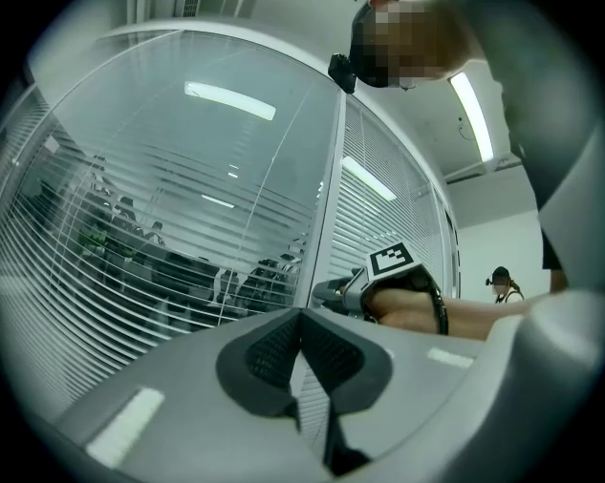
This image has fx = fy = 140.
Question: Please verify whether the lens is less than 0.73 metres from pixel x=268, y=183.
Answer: Yes.

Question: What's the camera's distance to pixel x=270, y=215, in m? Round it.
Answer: About 0.31 metres.

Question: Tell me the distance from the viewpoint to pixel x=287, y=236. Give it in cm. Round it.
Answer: About 32 centimetres.

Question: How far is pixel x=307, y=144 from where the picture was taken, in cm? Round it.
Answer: About 39 centimetres.

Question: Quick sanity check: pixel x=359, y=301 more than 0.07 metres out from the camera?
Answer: Yes.

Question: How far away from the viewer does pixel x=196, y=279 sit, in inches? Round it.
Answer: About 9 inches.

